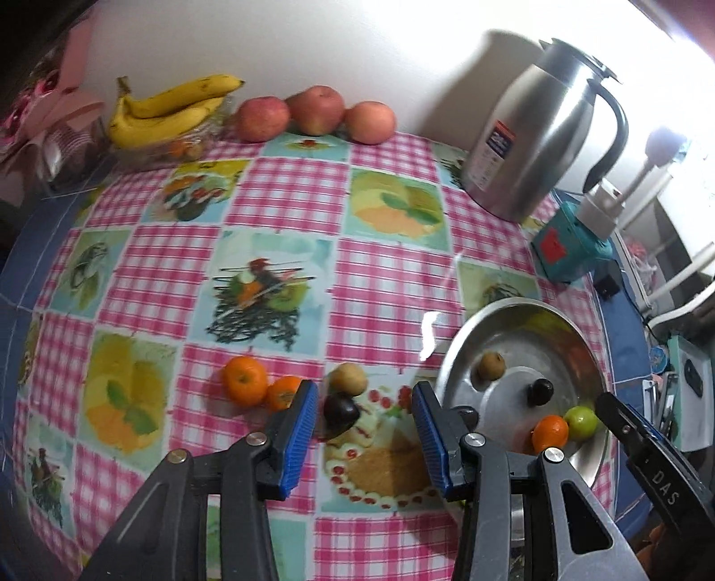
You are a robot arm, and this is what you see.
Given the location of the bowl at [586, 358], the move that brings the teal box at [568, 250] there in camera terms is 1 cm right, 13 cm down and 2 cm back.
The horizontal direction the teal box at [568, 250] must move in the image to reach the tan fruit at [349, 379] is left.
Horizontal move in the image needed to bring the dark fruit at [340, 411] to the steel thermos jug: right.
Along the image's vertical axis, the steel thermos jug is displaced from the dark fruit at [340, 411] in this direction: up.
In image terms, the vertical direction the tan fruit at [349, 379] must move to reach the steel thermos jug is up.
